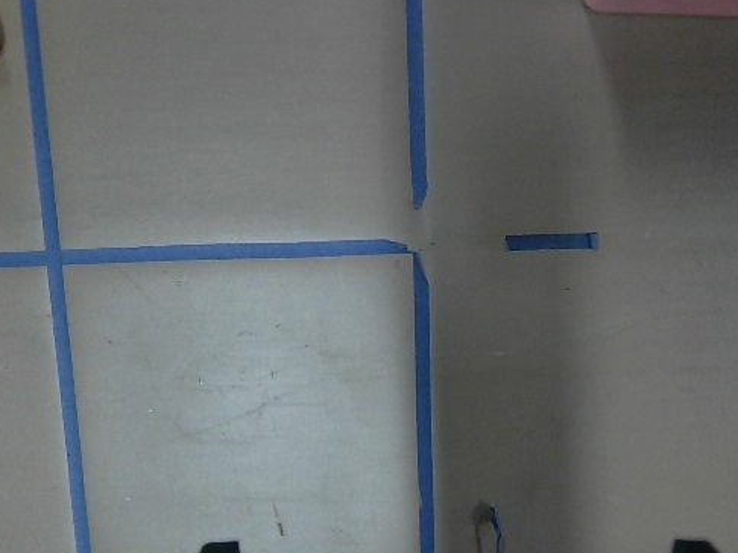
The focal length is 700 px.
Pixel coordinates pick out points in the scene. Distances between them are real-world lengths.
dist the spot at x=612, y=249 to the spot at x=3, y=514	0.453 metres
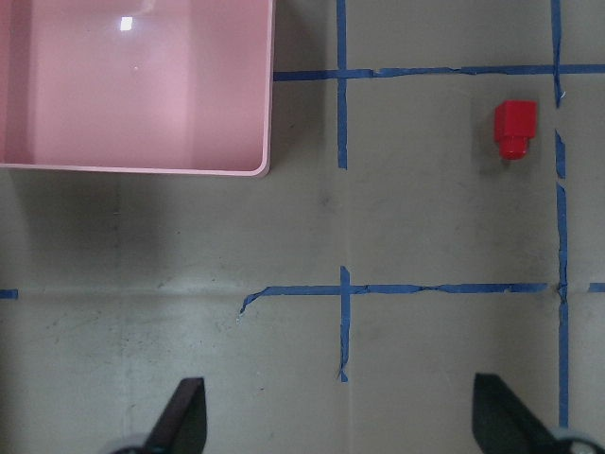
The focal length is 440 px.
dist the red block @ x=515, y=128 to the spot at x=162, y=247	0.399 metres
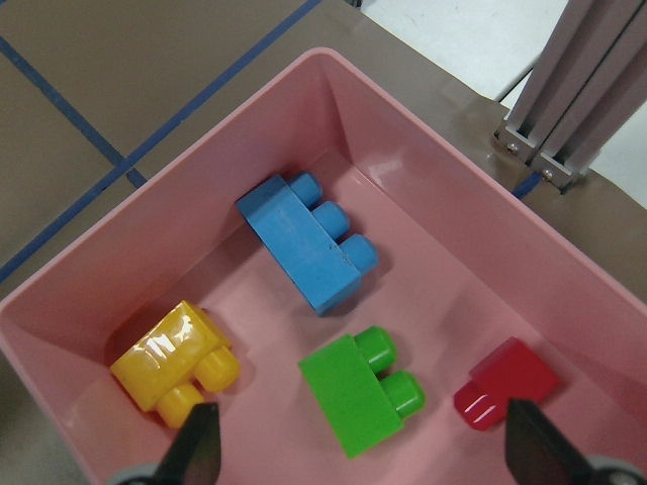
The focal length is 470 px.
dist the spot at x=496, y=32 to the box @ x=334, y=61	0.286 metres
